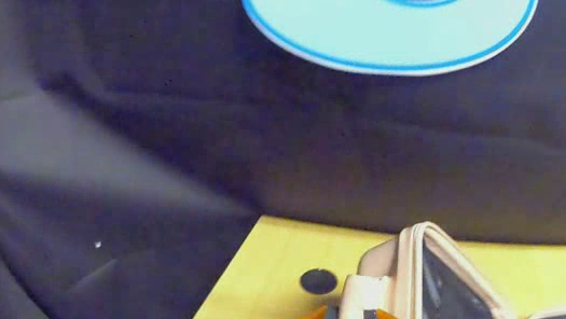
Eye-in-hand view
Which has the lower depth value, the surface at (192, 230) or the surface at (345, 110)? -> The nearer one is the surface at (345, 110).
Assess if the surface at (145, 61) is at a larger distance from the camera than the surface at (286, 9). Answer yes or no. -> yes
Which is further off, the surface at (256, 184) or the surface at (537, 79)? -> That would be the surface at (256, 184).
